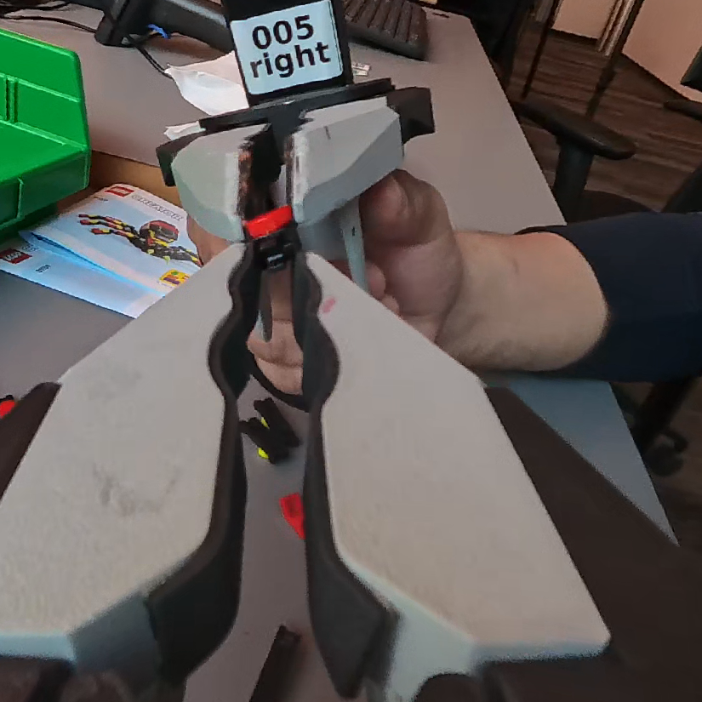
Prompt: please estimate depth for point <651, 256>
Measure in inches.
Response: 14.9 inches

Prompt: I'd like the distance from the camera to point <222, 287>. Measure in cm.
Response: 11.3 centimeters

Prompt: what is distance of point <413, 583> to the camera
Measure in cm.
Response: 7.1 centimeters

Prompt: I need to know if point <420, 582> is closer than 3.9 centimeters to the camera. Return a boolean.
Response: false

